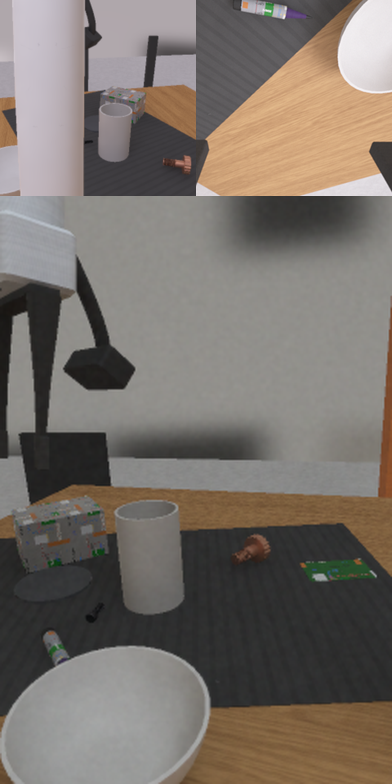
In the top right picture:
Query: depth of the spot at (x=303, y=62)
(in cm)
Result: 30.0 cm
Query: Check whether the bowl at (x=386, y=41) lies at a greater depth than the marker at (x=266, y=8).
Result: Yes
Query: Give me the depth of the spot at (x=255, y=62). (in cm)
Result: 28.9 cm
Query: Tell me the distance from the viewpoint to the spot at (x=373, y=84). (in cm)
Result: 28.7 cm
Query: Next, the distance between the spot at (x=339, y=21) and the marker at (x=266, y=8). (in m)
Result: 0.098 m
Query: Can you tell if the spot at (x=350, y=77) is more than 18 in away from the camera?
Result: No
